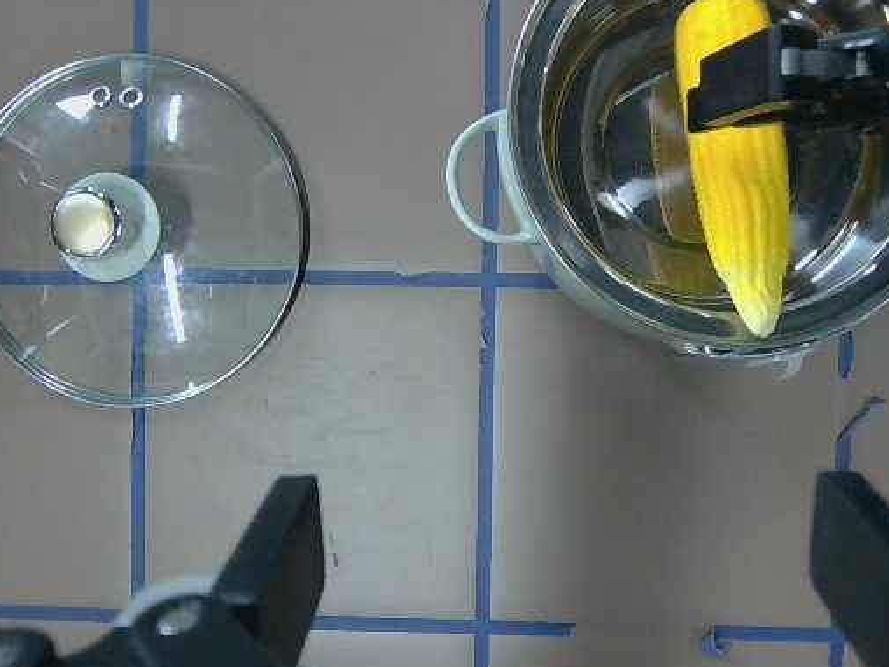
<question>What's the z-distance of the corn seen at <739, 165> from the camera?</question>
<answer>0.399 metres.</answer>
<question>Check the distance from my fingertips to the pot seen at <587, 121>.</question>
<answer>0.375 metres.</answer>
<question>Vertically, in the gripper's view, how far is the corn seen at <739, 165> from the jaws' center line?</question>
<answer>Up by 0.052 metres.</answer>
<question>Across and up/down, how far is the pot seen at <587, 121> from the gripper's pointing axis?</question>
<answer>Right by 0.030 metres and up by 0.073 metres.</answer>
